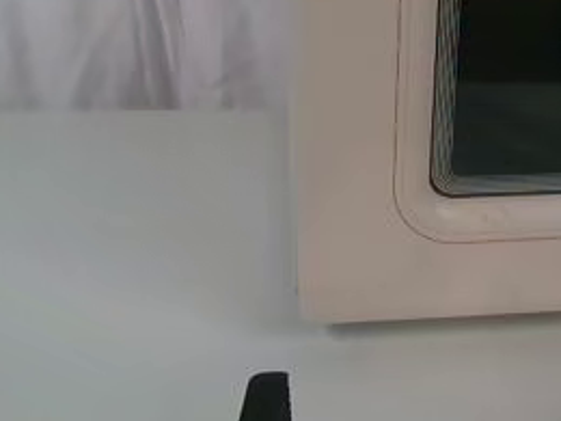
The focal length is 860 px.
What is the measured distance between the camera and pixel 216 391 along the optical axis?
37.1cm

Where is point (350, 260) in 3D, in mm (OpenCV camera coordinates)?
(30, 20, 359)

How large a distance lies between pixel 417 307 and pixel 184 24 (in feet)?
1.269

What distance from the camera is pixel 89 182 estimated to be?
543 mm

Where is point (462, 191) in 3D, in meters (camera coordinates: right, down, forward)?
(0.075, -0.008, 0.349)

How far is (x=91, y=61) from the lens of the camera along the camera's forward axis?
0.696m

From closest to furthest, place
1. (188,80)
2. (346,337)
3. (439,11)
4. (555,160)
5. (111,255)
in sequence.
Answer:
1. (439,11)
2. (555,160)
3. (346,337)
4. (111,255)
5. (188,80)

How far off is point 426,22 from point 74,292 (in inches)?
9.01

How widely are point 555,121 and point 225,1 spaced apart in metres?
0.393

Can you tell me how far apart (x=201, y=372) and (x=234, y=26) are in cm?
36.8

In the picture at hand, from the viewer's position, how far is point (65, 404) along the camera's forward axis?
372mm

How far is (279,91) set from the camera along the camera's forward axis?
70.5cm

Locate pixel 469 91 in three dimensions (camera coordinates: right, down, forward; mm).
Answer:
(74, -46, 327)

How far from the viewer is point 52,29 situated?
2.247ft

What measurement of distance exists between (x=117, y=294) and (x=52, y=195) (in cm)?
12.0

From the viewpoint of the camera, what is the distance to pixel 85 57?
2.280ft

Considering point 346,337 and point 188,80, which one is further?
point 188,80

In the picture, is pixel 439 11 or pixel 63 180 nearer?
pixel 439 11

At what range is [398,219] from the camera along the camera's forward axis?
0.349 m

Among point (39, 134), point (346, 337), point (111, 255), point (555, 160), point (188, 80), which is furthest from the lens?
point (188, 80)

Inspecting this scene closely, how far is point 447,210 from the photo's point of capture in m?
0.349

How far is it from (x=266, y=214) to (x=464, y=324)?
149 millimetres

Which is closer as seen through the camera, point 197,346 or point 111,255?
point 197,346
